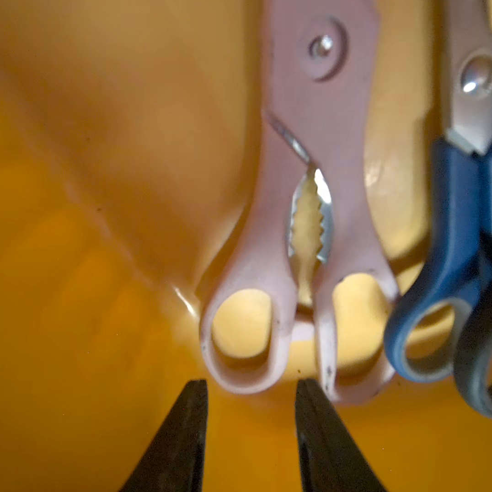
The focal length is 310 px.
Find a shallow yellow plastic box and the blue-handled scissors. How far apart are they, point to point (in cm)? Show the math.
Shallow yellow plastic box: pixel (37, 93), depth: about 7.8 cm
Blue-handled scissors: pixel (476, 150), depth: about 8.3 cm
Gap across the image: about 11.6 cm
Depth gap = 8.3 - 7.8 = 0.5 cm
Distance = sqrt(gap across the image^2 + depth gap^2) = sqrt(11.6^2 + 0.5^2) = 11.6 cm
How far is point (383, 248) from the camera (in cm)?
10.1
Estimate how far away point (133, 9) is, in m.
0.071
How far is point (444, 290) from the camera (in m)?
0.096
